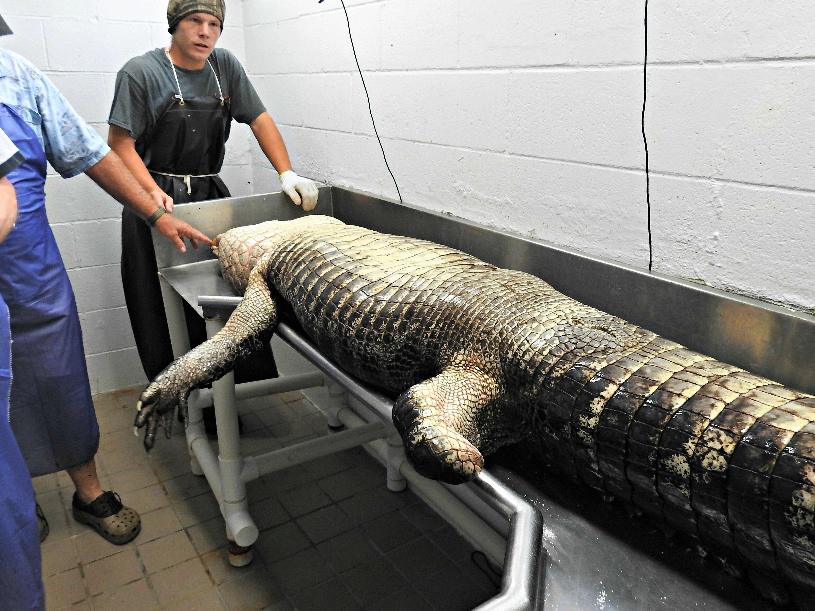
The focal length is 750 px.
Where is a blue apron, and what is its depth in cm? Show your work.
Pixel: (42, 322)
Edge pixels: (11, 107), (58, 470)
Span in the image = √((58 − 11)² + (470 − 107)²) = 366 px
Actual span ≈ 103.7 cm
Distance = focal length × actual span / span in the image = 750 × 103.7 / 366 = 212.5 cm
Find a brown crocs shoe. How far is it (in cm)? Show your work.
Pixel: (108, 517)
Edge pixels: (73, 501), (140, 532)
Span in the image = √((140 − 73)² + (532 − 501)²) = 74 px
Actual span ≈ 23.0 cm
Distance = focal length × actual span / span in the image = 750 × 23.0 / 74 = 233.1 cm
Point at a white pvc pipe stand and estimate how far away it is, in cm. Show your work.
Pixel: (282, 458)
Edge pixels: (187, 399), (506, 545)
Span in the image = √((506 − 187)² + (545 − 399)²) = 351 px
Actual span ≈ 106.0 cm
Distance = focal length × actual span / span in the image = 750 × 106.0 / 351 = 226.5 cm
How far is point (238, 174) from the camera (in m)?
3.495
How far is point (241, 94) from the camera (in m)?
2.845
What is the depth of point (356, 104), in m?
2.629
